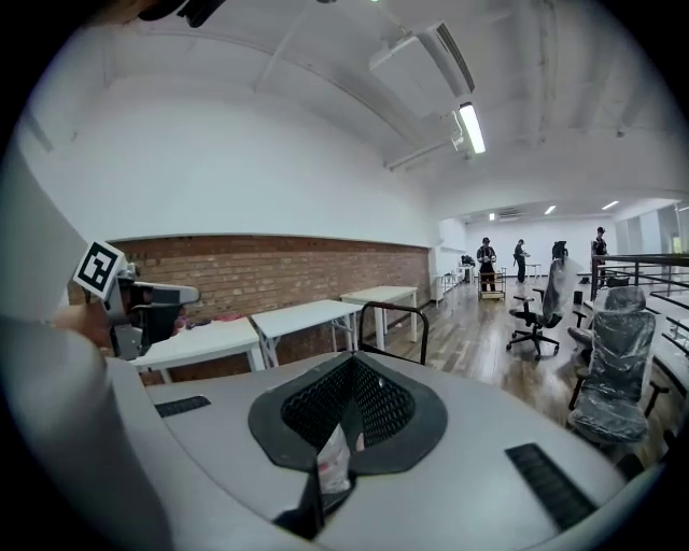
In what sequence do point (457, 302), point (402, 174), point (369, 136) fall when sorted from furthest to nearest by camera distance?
point (457, 302) → point (402, 174) → point (369, 136)

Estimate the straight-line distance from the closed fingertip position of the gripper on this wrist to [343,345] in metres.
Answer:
2.03

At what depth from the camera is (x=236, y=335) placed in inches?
31.01

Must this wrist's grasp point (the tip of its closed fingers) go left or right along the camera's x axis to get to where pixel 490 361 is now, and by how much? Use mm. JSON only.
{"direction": "right", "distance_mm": 1455}

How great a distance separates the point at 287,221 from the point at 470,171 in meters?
3.96

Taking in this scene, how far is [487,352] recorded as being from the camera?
1451mm

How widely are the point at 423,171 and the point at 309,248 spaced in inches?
138.60

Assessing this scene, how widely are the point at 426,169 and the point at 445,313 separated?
132.41 inches

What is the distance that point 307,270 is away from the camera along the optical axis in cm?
164.6

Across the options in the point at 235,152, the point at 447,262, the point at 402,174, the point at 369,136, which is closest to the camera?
the point at 235,152

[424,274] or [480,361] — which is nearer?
[480,361]

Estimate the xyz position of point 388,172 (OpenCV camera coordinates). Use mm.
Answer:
(605, -1763, 2495)

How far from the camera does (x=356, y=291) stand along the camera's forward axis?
6.961 ft

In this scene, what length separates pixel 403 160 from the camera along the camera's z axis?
7.527 ft

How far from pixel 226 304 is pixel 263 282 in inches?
14.19

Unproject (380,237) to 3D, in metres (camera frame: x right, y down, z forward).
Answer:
(0.395, -0.540, 2.265)

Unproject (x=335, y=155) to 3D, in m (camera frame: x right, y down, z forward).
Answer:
(-0.216, -1.480, 1.739)

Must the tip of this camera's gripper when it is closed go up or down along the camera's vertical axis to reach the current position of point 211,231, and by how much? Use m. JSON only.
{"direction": "up", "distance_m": 0.372}

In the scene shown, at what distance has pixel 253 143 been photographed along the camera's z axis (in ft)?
3.61

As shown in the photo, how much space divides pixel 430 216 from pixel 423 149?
1.88m

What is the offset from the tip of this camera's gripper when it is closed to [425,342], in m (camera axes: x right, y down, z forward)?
(0.395, 0.308, 0.683)

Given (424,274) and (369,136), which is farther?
(424,274)

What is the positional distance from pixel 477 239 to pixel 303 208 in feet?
22.25

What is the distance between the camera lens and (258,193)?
3.888 ft

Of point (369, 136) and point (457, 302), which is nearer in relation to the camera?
point (369, 136)

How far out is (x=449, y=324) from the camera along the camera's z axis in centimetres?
246.2

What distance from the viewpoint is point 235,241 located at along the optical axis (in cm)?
118.0
